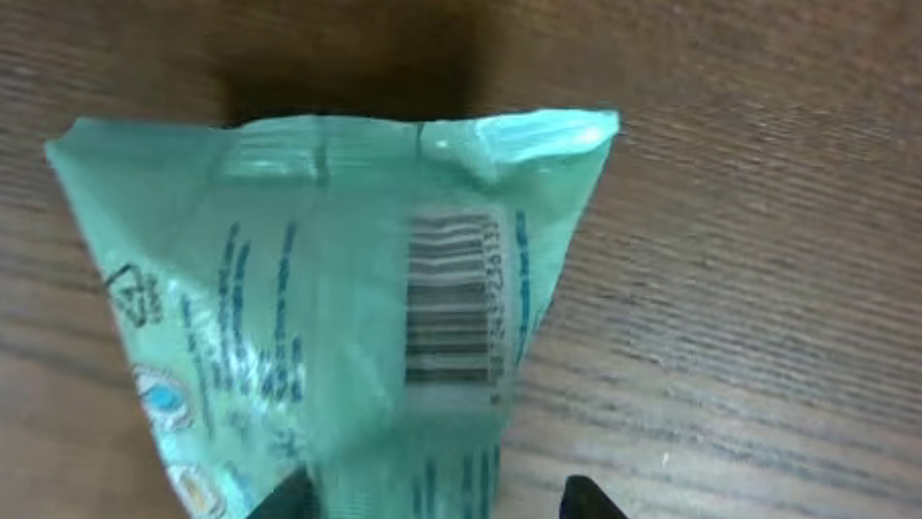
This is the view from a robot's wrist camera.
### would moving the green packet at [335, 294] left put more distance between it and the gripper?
yes

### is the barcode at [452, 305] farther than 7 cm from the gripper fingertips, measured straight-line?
no

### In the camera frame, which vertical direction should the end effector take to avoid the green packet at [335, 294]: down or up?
down

